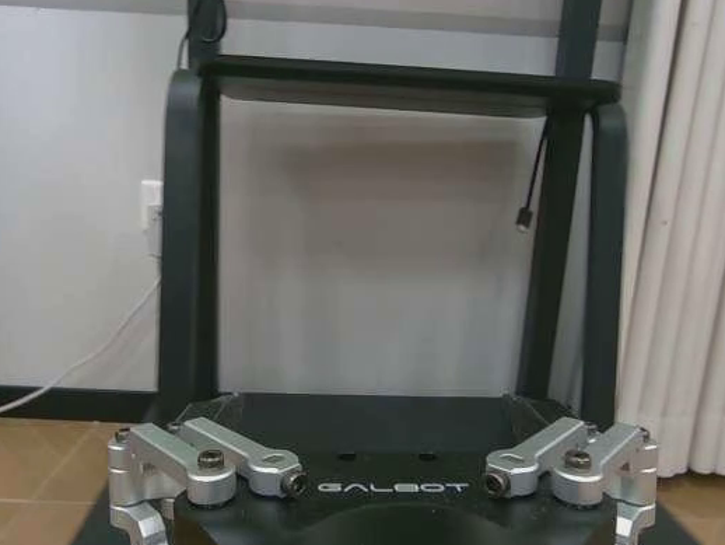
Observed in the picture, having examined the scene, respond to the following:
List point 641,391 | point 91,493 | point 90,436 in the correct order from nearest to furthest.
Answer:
point 91,493
point 641,391
point 90,436

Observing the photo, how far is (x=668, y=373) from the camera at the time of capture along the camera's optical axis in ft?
2.73

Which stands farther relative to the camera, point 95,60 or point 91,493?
point 95,60

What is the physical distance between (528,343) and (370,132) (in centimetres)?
42.1

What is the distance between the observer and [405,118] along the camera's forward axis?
887 millimetres

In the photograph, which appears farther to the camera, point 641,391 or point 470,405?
point 470,405

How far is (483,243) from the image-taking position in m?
0.94

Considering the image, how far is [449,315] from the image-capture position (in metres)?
0.96

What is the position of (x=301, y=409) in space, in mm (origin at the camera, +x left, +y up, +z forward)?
(98, -222, 880)

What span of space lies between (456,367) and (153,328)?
1.769 ft

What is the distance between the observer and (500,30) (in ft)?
2.86

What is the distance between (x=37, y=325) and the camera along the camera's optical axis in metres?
0.93

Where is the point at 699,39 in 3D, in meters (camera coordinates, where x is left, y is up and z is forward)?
(-0.452, 0.312, 0.747)

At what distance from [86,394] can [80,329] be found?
11.9 centimetres

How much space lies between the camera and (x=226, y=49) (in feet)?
2.78

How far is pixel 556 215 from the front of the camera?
81.6 cm

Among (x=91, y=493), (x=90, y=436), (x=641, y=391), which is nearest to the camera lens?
(x=91, y=493)

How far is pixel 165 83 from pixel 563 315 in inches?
29.74

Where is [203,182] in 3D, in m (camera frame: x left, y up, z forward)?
(0.217, 0.122, 0.743)

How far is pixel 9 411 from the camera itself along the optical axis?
951 millimetres

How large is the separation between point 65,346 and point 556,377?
0.86 metres

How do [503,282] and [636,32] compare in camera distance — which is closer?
[636,32]

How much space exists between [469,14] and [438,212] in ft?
1.02
